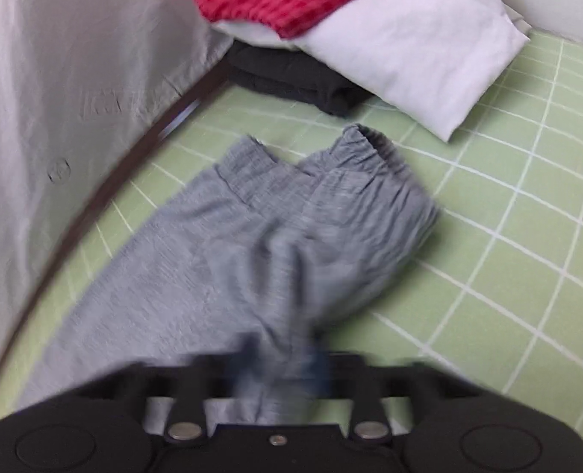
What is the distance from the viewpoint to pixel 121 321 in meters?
0.217

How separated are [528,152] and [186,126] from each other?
0.400m

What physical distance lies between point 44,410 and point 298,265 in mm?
135

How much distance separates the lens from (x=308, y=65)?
0.845 feet

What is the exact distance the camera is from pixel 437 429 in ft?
0.165

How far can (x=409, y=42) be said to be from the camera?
0.186 metres

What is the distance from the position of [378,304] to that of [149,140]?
373 millimetres

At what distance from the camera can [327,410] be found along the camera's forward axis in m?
0.134

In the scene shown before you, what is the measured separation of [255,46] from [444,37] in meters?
0.226

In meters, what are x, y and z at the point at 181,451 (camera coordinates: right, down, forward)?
(-0.020, 0.039, 0.046)

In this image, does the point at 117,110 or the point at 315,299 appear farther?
the point at 117,110

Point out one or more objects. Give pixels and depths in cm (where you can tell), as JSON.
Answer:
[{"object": "gathered waistband", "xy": [364, 152], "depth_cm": 18.1}, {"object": "trousers", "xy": [274, 237]}, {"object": "mat", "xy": [531, 263], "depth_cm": 13.2}]

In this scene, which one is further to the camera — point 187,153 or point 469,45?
point 187,153

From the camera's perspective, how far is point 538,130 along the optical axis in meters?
0.170

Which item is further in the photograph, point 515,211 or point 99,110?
point 99,110

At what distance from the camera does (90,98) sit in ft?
0.975

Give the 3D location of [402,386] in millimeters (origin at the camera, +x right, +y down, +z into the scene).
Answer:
(30, 40, 76)

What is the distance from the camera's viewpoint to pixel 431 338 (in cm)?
13.8
